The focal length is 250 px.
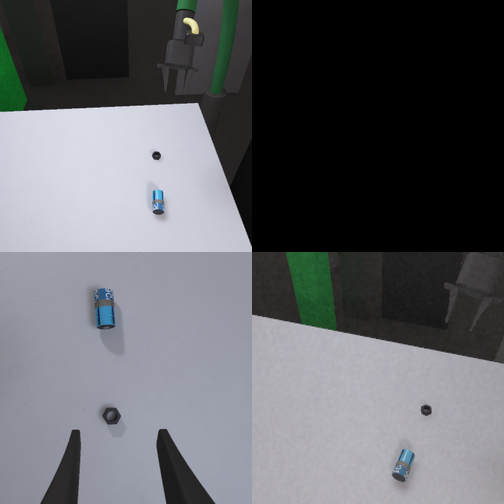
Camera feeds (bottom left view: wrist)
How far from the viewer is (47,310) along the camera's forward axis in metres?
0.416

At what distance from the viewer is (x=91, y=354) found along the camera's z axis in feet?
1.398

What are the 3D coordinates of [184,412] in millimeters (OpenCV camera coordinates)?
(101, 58, 451)

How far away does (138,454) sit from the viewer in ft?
1.418

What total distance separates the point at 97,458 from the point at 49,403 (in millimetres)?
117

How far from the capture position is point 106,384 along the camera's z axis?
0.428 meters

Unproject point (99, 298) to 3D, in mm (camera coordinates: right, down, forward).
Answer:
(-43, -129, 403)

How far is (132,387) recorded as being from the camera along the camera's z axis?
0.436 meters

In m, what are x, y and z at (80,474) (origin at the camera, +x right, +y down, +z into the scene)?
(-0.073, 0.154, 0.414)

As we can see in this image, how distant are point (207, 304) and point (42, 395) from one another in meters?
0.336

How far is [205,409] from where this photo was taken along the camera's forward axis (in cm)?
45.8

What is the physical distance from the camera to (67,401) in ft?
1.361

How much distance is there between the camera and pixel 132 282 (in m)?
0.446

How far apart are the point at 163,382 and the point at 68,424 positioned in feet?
0.577

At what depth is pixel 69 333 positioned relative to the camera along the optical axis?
0.421 meters
